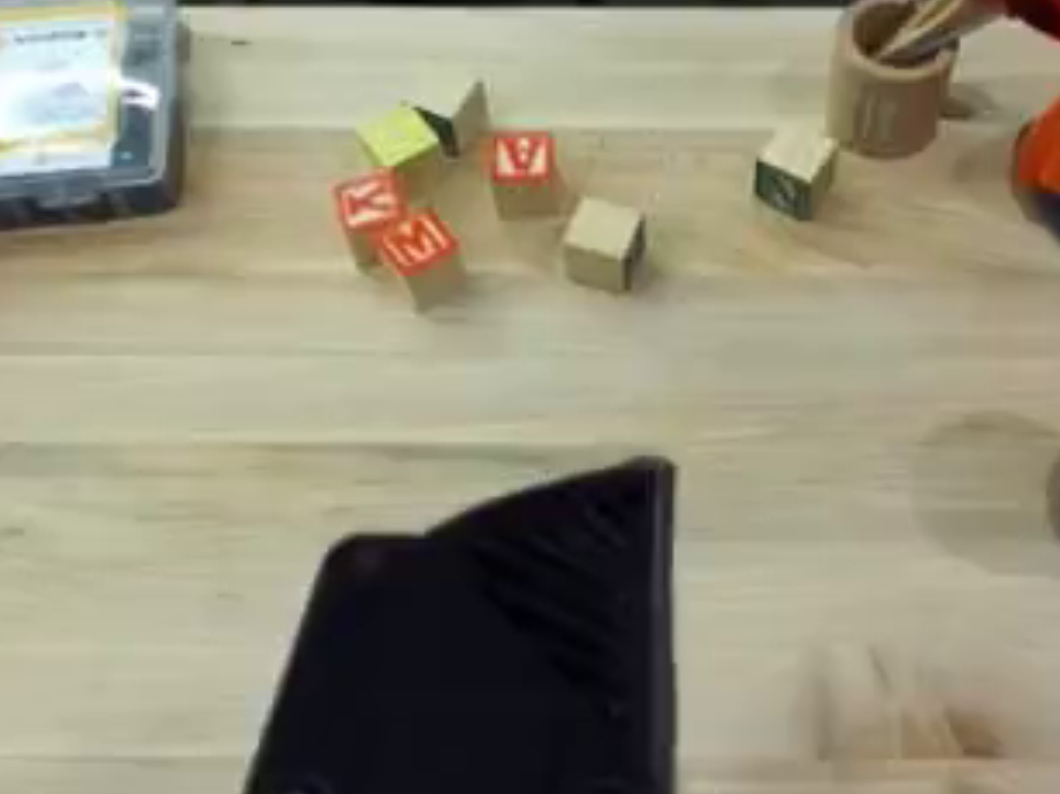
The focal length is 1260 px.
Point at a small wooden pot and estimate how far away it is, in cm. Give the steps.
Pixel: (882, 98)
Edges: (835, 67), (948, 83)
Apparent size = √((948 - 835)² + (83 - 67)²) = 114 px
Real size ≈ 5.5 cm
Depth = focal length × real size / apparent size = 1260 × 5.5 / 114 = 60.8 cm
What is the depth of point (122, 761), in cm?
49.4
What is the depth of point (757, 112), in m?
0.66
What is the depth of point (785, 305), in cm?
60.0
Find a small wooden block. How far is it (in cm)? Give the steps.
Pixel: (799, 153)
Edges: (775, 209), (814, 132)
Apparent size = √((814 - 775)² + (209 - 132)²) = 86 px
Real size ≈ 4.1 cm
Depth = focal length × real size / apparent size = 1260 × 4.1 / 86 = 60.1 cm
